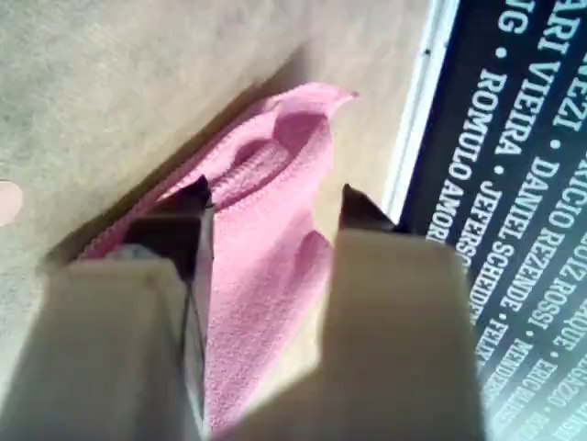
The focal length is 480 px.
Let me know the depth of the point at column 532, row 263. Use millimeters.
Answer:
635 mm, roughly.
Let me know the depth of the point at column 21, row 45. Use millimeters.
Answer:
102 mm, roughly.
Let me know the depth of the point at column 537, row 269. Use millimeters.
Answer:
638 mm, roughly.
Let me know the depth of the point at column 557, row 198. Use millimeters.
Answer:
565 mm, roughly.
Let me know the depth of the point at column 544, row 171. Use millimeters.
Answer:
551 mm, roughly.
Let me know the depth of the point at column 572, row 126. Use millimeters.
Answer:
507 mm, roughly.
